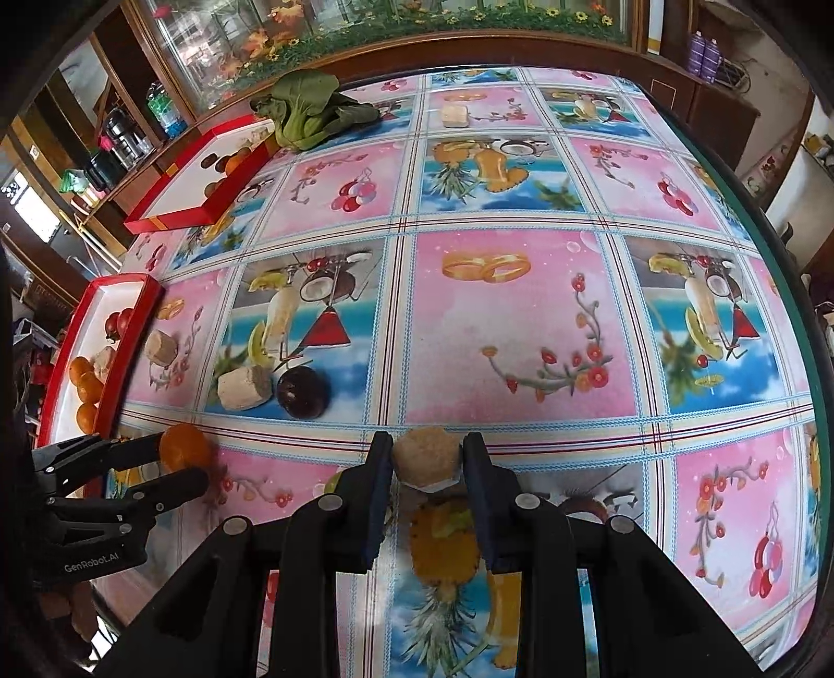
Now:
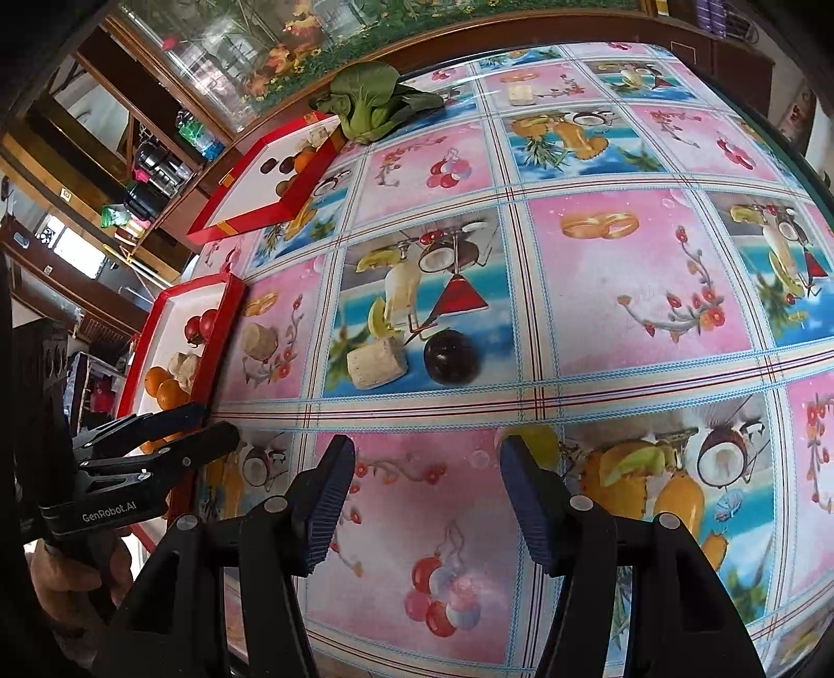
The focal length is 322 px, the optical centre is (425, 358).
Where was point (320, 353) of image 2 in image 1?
[208, 368]
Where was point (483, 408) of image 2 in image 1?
[328, 444]
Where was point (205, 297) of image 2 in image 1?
[128, 292]
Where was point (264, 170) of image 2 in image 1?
[204, 165]
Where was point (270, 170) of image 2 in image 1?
[210, 165]
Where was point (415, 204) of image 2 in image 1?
[314, 226]
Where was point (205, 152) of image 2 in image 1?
[168, 128]
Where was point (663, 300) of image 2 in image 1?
[536, 355]
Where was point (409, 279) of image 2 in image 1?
[289, 305]
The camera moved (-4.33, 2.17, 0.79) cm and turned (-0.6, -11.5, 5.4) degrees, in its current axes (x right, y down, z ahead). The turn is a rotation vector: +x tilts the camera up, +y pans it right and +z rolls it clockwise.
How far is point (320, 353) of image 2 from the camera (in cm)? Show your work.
In image 1: (208, 368)
Lens distortion: too large to triangulate
Estimated depth ≈ 21.8 cm
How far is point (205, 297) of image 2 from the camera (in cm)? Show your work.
In image 1: (128, 292)
Lens distortion: too large to triangulate
Estimated depth ≈ 32.1 cm
